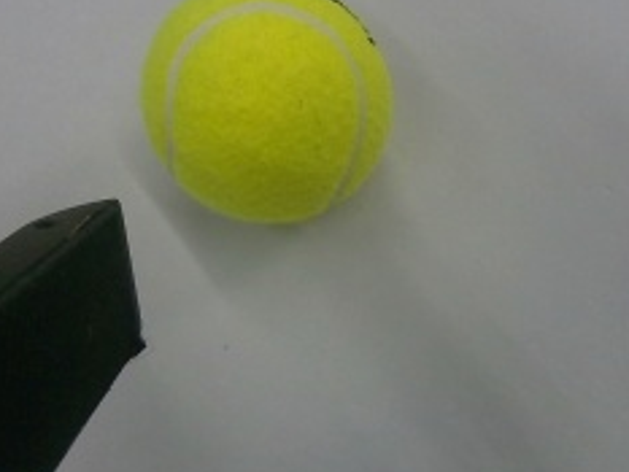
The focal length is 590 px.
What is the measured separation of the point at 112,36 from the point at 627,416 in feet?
0.696

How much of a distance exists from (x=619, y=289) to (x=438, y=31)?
4.37 inches

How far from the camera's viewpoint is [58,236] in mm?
82

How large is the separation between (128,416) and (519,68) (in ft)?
0.558

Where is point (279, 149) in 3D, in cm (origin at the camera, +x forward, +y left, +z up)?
(14.0, 0.8, 2.0)

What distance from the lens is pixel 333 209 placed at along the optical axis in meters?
0.189

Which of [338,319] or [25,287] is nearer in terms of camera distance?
[25,287]

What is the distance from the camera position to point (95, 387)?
3.34 inches

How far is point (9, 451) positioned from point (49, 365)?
1.1 centimetres

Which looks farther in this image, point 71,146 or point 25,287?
point 71,146

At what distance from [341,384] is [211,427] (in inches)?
1.49

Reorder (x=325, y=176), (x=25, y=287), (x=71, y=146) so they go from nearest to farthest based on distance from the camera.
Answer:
1. (x=25, y=287)
2. (x=325, y=176)
3. (x=71, y=146)

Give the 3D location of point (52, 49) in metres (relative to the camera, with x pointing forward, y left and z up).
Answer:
(0.217, 0.091, 0.066)

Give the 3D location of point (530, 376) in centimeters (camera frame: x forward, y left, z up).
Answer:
(16.7, -6.4, -4.1)

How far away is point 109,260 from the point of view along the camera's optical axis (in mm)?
88

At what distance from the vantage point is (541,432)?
0.161 meters

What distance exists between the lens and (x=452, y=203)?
0.187 metres

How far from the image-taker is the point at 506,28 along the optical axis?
20.9 cm

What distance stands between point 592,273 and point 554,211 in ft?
0.076

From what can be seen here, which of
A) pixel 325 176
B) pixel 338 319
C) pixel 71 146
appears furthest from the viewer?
pixel 71 146

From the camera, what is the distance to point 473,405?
0.543 ft

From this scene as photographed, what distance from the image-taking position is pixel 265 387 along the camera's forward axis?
172mm

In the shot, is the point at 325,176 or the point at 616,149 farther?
the point at 616,149
